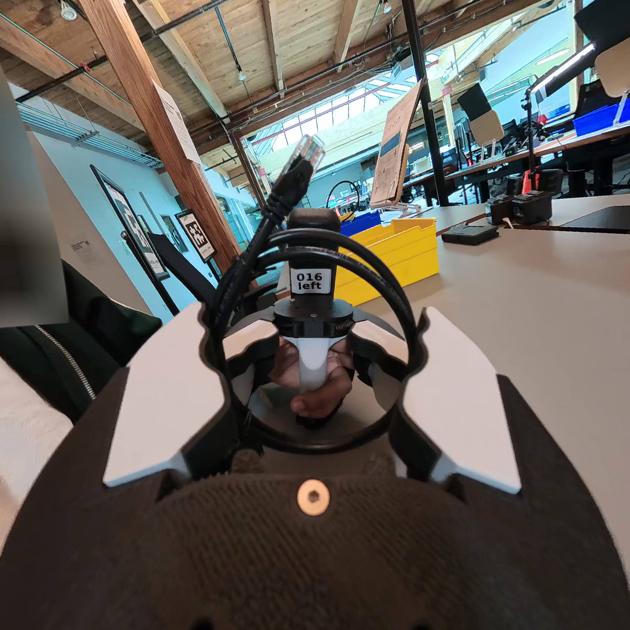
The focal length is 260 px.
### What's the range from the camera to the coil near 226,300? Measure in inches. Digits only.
4.8

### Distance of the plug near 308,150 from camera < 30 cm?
Yes.

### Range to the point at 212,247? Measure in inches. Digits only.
70.1

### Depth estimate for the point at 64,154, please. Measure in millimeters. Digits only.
3406

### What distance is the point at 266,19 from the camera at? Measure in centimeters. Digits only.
355.0

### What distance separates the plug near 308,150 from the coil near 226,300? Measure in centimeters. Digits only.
7.7

